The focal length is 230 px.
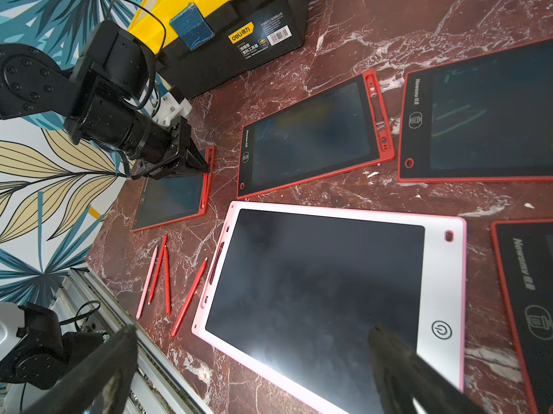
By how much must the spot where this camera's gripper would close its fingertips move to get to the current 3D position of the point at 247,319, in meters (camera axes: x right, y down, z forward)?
(-0.027, 0.081, 0.192)

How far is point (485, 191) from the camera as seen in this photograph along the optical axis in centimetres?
23.5

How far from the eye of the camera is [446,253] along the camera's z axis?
227 mm

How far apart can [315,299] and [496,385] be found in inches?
5.50

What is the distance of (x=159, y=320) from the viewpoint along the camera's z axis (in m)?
0.36

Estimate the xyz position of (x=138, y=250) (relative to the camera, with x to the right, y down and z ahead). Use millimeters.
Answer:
(-286, 84, 454)

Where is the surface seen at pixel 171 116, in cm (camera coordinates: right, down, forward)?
(-17.5, -14.1, 36.9)

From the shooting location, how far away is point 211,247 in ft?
1.19

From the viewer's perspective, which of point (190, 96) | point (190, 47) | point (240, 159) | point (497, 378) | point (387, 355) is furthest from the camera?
point (190, 96)

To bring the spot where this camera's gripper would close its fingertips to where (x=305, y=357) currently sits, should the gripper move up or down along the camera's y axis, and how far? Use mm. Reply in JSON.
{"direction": "down", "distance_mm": 94}

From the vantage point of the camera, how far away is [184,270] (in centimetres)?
37.2

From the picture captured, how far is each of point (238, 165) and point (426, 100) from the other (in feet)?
0.89

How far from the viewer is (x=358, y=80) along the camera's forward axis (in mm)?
347

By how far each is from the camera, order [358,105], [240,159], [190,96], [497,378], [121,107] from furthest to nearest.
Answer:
[190,96] > [240,159] > [358,105] > [121,107] > [497,378]

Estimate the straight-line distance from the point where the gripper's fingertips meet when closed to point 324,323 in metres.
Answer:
0.17

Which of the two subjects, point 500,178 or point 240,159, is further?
point 240,159

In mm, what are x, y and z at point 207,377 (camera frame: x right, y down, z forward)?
(-88, 200, 287)

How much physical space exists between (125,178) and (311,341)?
0.66 m

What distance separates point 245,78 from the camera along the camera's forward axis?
49.3 centimetres

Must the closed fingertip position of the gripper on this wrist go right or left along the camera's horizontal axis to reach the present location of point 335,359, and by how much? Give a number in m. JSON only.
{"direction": "right", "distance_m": 0.065}

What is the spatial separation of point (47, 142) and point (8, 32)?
0.21 meters

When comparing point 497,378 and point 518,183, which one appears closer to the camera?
point 497,378

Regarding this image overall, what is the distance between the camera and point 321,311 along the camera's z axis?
0.25 metres

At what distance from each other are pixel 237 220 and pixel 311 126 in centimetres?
17.2

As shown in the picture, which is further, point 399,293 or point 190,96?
point 190,96

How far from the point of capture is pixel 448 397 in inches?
2.65

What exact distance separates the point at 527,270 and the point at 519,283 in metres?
0.01
